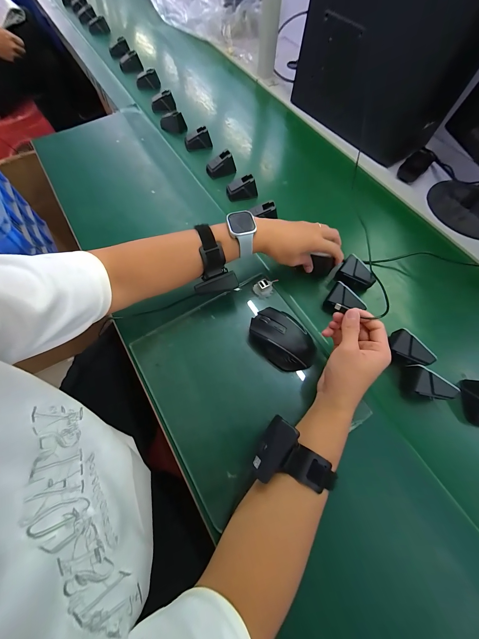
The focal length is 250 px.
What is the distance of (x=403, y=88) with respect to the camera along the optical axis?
23.26 inches

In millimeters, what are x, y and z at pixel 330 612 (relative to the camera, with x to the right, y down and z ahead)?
(134, 428, 363)

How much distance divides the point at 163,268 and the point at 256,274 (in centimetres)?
17.9

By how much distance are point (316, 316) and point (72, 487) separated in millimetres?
437

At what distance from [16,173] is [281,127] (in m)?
0.905

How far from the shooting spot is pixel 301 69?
686 millimetres

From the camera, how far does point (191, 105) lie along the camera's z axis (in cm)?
100.5

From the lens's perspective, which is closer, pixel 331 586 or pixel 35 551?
pixel 35 551

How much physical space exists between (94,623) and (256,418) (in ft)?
0.820

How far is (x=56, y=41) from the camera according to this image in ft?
3.604

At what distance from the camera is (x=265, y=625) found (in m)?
0.231

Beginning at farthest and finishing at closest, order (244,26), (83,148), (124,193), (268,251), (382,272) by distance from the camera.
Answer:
(244,26)
(83,148)
(124,193)
(382,272)
(268,251)

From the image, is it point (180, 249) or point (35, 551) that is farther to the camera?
point (180, 249)

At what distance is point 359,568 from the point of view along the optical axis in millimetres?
432

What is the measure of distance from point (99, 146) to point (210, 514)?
83.1cm

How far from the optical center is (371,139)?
0.701m

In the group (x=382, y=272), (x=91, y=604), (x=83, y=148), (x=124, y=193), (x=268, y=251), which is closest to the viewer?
(x=91, y=604)

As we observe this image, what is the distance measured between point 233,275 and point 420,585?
0.593 meters

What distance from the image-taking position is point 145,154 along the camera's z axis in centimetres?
62.0

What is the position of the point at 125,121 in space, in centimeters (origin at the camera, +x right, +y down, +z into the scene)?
(-30.5, -53.1, 66.5)

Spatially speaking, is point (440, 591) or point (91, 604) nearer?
point (91, 604)

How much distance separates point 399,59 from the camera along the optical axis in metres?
0.548

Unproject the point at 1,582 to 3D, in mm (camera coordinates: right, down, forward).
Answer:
(-181, 200, 189)
